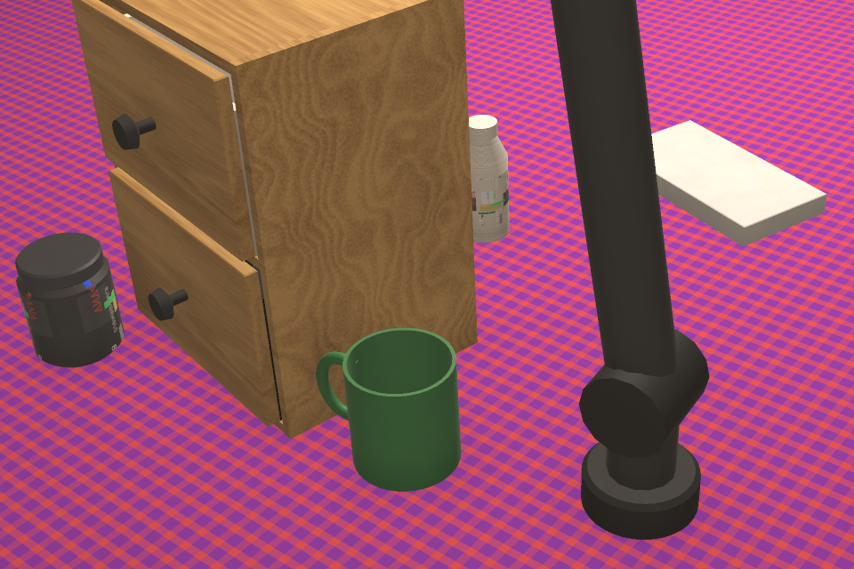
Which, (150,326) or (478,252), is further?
(478,252)

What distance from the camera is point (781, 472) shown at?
0.987 metres

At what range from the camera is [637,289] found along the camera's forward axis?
0.843 m

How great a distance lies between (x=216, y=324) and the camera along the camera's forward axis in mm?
1052

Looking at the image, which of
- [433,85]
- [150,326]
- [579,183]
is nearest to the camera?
[579,183]

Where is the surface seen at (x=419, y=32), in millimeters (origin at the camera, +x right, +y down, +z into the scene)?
(-6, -186, 957)

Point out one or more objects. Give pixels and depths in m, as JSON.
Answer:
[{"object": "bottle", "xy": [488, 180], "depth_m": 1.245}, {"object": "jar", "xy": [68, 300], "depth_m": 1.103}]

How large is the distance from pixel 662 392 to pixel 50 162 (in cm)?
87.0

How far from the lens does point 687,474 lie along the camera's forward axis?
94.0cm

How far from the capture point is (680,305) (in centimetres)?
117.7

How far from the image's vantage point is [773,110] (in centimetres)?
148.8

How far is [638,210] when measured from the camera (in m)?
0.818

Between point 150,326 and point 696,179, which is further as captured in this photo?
point 696,179

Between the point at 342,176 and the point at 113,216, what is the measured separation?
1.572 feet

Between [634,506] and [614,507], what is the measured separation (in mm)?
15

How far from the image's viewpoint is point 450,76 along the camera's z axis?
0.995 metres

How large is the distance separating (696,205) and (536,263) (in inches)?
7.04

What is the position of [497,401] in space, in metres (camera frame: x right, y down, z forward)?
(0.058, 0.097, 1.076)
